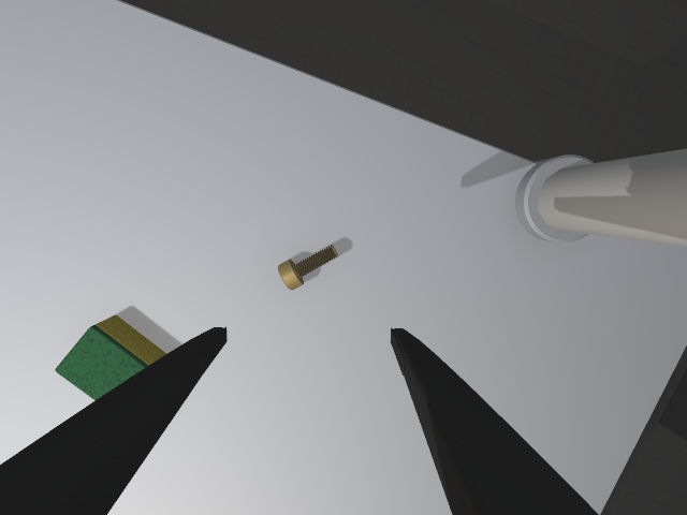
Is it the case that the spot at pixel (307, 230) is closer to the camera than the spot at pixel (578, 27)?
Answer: Yes.
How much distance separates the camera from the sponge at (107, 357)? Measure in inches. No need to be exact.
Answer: Approximately 13 inches.
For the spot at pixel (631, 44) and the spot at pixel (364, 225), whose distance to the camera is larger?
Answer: The spot at pixel (631, 44).
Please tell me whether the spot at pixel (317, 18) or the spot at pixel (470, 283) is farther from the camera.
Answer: The spot at pixel (317, 18).
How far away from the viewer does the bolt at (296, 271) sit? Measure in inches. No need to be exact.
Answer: Approximately 14 inches.
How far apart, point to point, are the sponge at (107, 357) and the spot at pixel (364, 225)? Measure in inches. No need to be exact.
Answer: Approximately 11 inches.
